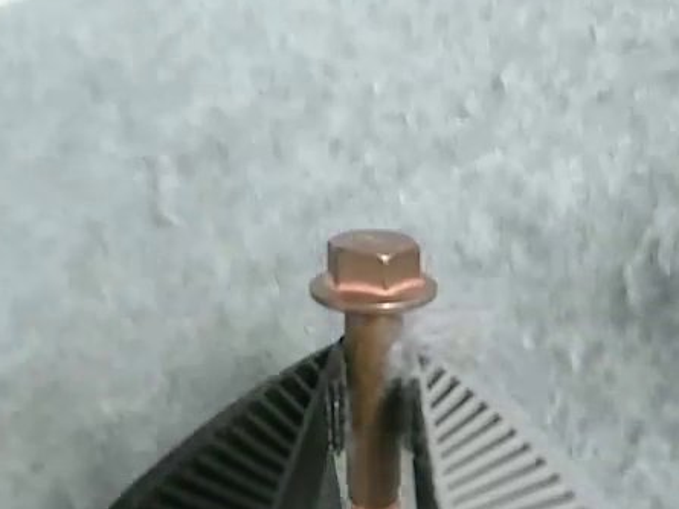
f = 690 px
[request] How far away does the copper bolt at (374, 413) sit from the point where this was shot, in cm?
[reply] Approximately 12.1 cm
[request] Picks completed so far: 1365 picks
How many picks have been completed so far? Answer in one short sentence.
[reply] So far, 1365 picks have been completed.
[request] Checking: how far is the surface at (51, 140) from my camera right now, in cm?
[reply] Approximately 33.0 cm
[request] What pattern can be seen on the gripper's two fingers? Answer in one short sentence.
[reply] The fingers have a ribbed pattern of repeated slats with gaps between them.
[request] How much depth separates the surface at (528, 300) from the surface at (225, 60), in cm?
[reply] Approximately 11.7 cm
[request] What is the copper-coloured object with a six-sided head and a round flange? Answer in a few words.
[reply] A flanged hex bolt
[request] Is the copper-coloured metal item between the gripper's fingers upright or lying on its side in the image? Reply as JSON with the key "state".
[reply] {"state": "upright"}
